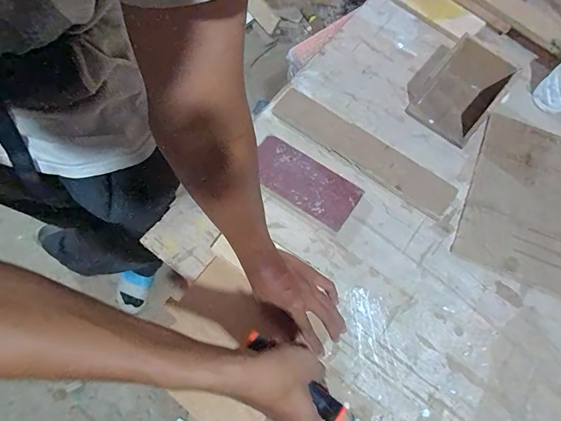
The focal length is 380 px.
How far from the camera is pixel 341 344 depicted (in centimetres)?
54.9

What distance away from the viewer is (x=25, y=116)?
1.366 ft

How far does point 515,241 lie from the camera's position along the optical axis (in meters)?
0.611

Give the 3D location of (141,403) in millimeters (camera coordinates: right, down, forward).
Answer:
(-411, 569, 1119)

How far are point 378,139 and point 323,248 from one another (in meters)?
0.218

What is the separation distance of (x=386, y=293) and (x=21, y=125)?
0.525 metres

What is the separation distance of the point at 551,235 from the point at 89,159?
2.292ft

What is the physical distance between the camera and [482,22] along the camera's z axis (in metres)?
0.772

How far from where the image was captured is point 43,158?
1.518ft

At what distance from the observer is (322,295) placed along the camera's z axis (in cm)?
52.8

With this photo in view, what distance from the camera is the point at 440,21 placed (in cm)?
78.9

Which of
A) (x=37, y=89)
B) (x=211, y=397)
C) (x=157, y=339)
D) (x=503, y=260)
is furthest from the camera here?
(x=503, y=260)

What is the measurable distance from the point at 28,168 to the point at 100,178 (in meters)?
0.090

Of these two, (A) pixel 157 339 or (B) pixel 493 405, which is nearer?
(A) pixel 157 339

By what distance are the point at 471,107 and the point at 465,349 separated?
412 millimetres

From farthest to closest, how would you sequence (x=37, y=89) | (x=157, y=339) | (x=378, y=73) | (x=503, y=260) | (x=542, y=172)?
(x=378, y=73)
(x=542, y=172)
(x=503, y=260)
(x=37, y=89)
(x=157, y=339)

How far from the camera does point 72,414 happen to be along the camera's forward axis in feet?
3.561

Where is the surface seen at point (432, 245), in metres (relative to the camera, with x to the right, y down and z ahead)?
(0.246, 0.057, 0.612)

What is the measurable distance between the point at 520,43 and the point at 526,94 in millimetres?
117

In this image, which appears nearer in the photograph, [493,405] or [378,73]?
[493,405]

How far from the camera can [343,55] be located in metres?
0.758

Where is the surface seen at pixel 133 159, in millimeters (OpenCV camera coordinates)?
(-190, -66, 492)

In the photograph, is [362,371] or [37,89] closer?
[37,89]
